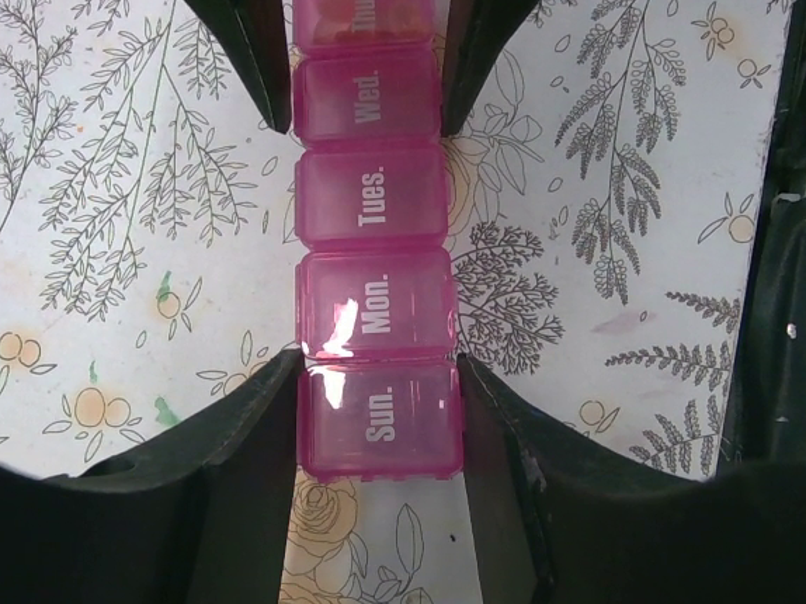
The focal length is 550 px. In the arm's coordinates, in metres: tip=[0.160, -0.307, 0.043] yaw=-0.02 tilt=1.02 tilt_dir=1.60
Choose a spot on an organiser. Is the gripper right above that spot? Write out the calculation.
Organiser: at (377, 420)
Spot straight below the gripper: (381, 366)
Error right in the image ≈ 0.000 m
Error up in the image ≈ -0.013 m
Image right, in the arm's axes = (cos(yaw), sin(yaw)) = (cos(-0.02), sin(-0.02)) = (1.000, -0.020)
Image up, in the arm's axes = (-sin(yaw), cos(yaw)) = (0.020, 1.000)
Move = error right × image right + error up × image up = 0.000 × (1.000, -0.020) + (-0.013) × (0.020, 1.000) = (0.000, -0.013) m
New position = tip + move = (0.160, -0.307) + (0.000, -0.013) = (0.160, -0.320) m
Distance to move = √(0.000² + (-0.013)²) = 0.013 m
Lined up (within 0.02 m)? 0.013 < 0.02, so yes
